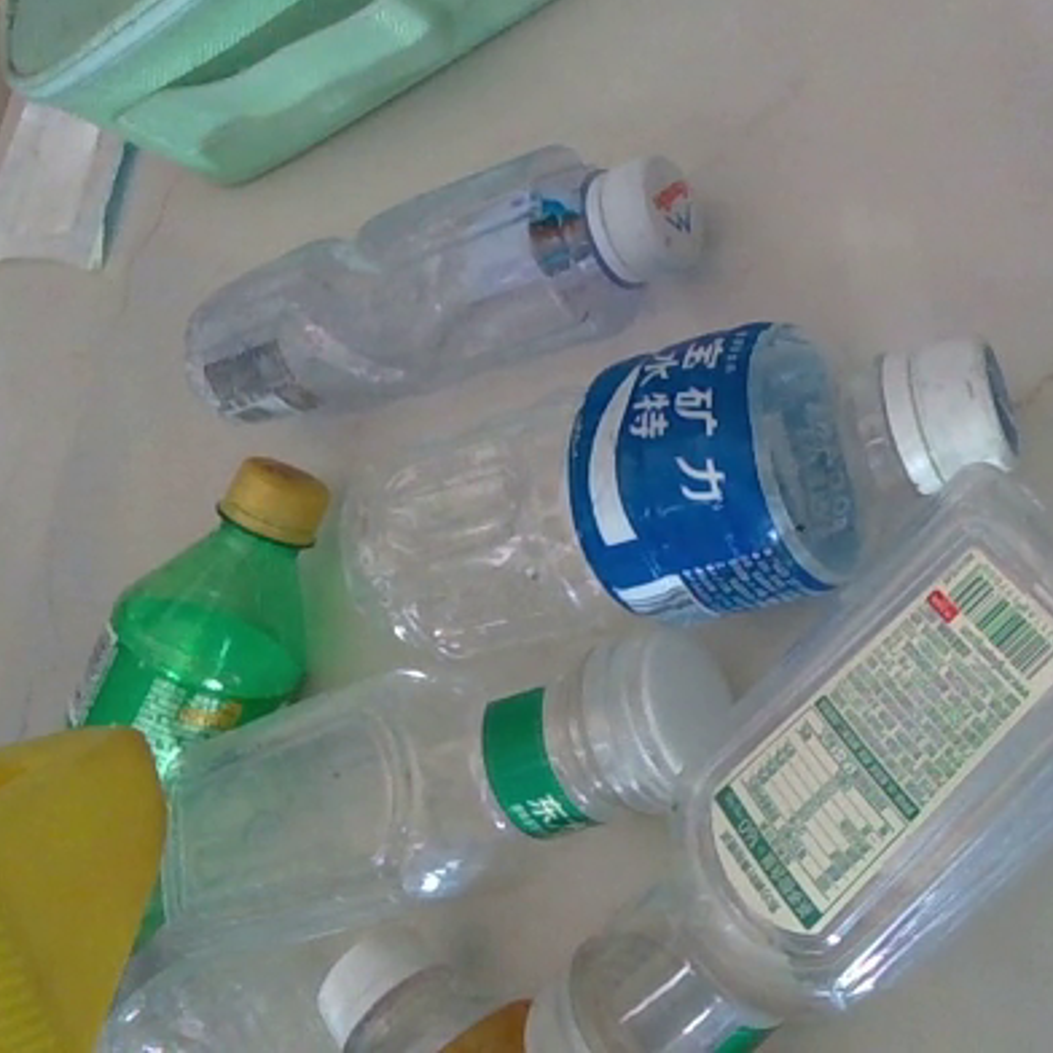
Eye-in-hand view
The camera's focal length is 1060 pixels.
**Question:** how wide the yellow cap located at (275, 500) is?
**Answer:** 0.03m

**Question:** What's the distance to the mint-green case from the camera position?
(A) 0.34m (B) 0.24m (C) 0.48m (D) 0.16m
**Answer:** A

